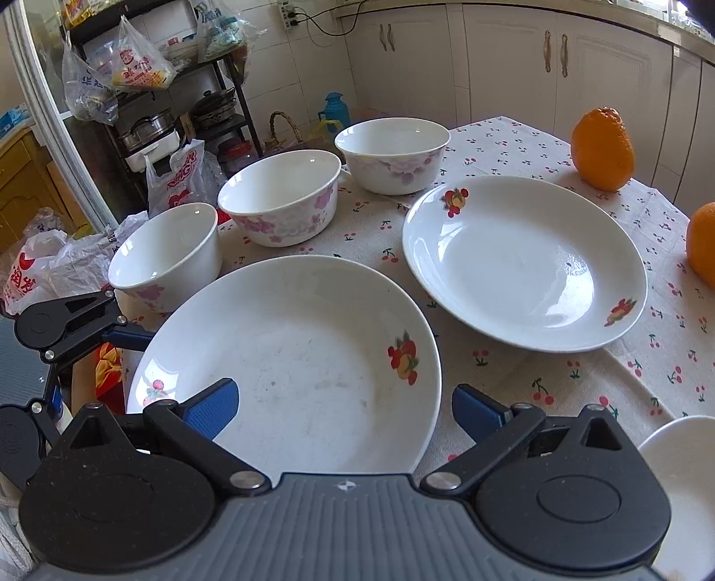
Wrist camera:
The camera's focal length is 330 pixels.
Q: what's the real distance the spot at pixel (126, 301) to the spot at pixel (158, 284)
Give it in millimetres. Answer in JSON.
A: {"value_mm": 109}
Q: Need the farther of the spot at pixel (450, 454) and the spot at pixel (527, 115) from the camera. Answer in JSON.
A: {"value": "spot at pixel (527, 115)"}
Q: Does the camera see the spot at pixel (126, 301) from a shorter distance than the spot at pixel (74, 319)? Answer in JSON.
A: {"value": false}
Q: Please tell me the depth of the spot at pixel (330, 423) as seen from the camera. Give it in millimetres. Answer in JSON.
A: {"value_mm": 172}
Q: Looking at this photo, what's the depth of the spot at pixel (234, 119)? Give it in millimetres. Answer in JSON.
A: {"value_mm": 1233}
